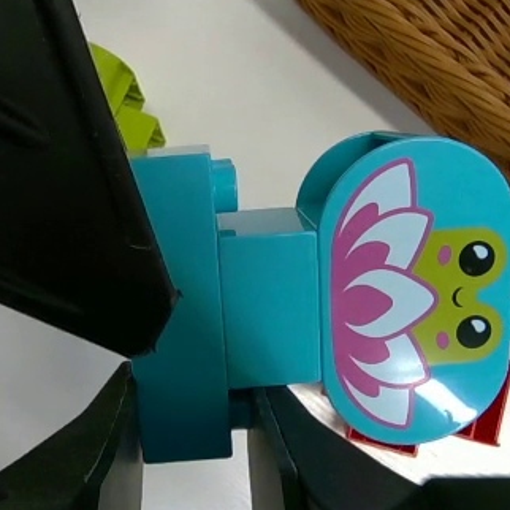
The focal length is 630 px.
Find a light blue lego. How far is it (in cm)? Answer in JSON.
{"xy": [268, 251], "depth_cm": 12.0}
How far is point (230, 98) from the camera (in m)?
0.315
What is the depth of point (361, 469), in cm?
8.5
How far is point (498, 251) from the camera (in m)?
0.120
